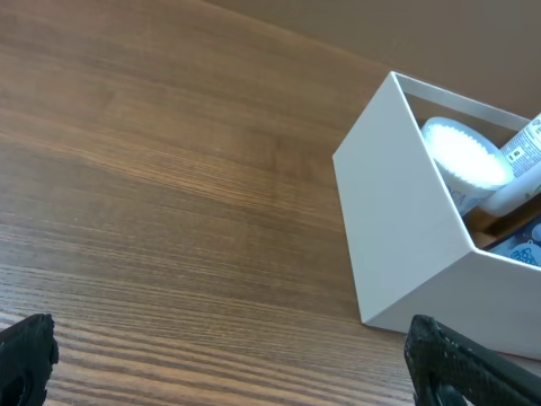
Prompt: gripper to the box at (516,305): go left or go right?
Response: right

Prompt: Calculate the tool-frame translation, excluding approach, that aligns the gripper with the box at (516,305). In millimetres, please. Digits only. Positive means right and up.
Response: 176, -82

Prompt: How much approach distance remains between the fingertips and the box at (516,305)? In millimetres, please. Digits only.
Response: 103

